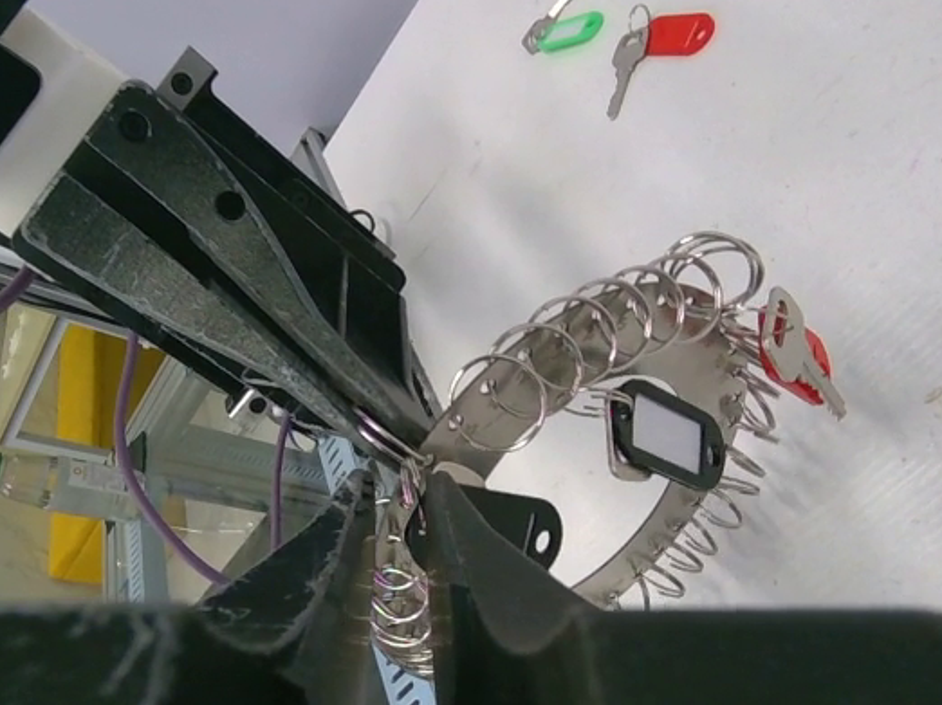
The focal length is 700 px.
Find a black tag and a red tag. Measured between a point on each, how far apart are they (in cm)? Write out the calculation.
Black tag: at (663, 435), depth ≈ 17.5 cm
Red tag: at (675, 35), depth ≈ 37.5 cm
Difference in the image plane ≈ 22.1 cm
Depth difference = 37.5 - 17.5 = 20.0 cm
Straight-line distance = √(difference in the image plane² + depth difference²) = √(22.1² + 20.0²) = 29.8 cm
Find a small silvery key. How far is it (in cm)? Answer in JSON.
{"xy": [531, 42], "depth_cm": 47.5}
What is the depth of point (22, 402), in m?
2.13
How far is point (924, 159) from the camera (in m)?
0.26
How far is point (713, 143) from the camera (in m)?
0.34
